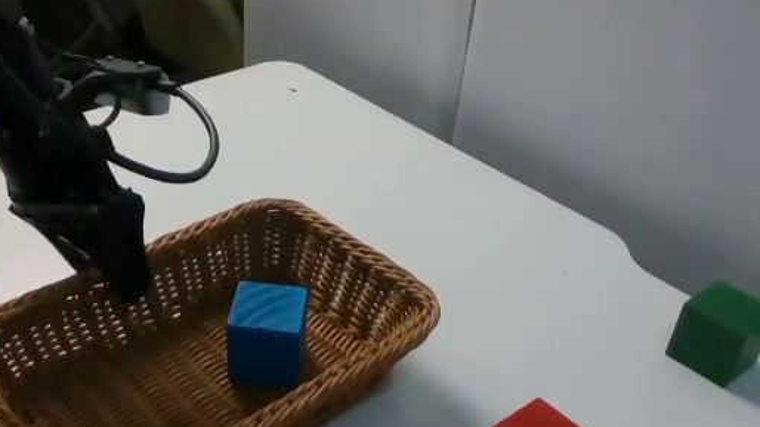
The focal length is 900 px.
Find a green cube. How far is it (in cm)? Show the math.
Position in the image: (716, 339)
Opposite edges: (697, 373), (742, 293)
Size in pixels = √((742 - 697)² + (373 - 293)²) = 92 px
True size ≈ 6.8 cm
Distance = focal length × true size / size in pixels = 900 × 6.8 / 92 = 66.5 cm
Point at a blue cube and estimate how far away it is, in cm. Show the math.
Position in the image: (268, 312)
Opposite edges: (260, 385), (270, 284)
Size in pixels = √((270 - 260)² + (385 - 284)²) = 101 px
True size ≈ 7.1 cm
Distance = focal length × true size / size in pixels = 900 × 7.1 / 101 = 63.3 cm
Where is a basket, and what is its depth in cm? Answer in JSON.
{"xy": [107, 393], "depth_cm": 62.5}
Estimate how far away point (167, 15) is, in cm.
231.3
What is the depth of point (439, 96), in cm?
102.0
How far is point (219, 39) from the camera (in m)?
2.21
